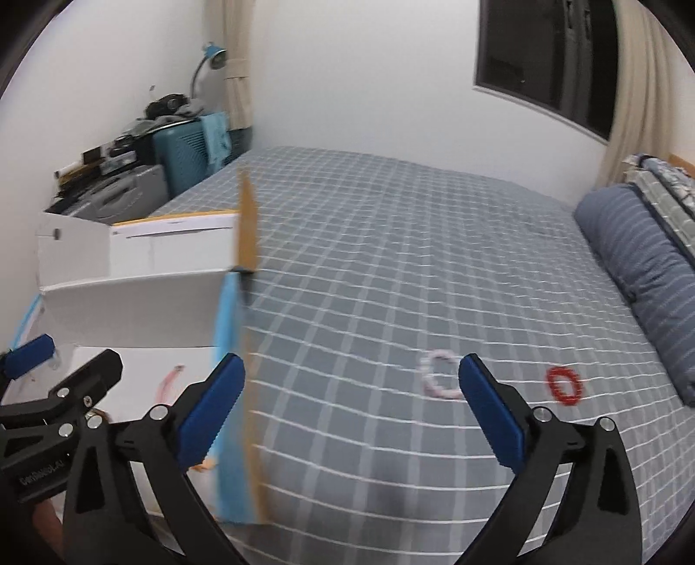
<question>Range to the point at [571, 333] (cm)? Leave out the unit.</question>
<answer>38.0</answer>
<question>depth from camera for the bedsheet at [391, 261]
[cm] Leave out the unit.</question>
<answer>52.2</answer>
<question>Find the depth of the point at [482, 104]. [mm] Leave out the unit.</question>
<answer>803</answer>
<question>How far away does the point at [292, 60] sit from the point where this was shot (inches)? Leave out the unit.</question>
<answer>32.9</answer>
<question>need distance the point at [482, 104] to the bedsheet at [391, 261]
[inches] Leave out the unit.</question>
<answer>33.4</answer>
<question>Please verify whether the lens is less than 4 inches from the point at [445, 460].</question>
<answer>Nope</answer>
